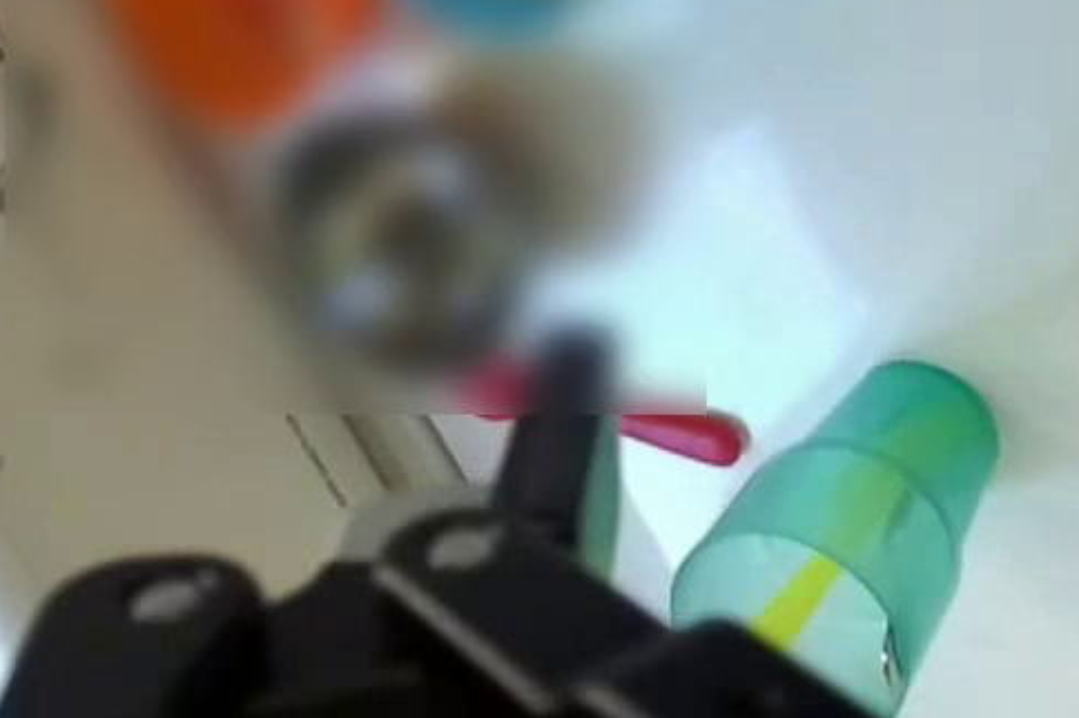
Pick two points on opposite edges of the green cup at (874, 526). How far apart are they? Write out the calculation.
Real size ≈ 7.7 cm
Edge pixels: (758, 471), (959, 567)
Size in pixels = √((959 − 758)² + (567 − 471)²) = 223 px
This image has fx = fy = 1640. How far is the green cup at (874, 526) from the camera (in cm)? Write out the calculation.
Depth = focal length × real size / size in pixels = 1640 × 7.7 / 223 = 56.6 cm
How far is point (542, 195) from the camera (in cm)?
69.4
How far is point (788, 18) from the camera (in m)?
0.614
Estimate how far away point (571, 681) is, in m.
0.096
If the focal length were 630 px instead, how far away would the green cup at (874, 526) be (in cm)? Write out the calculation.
Depth = focal length × real size / size in pixels = 630 × 7.7 / 223 = 21.8 cm
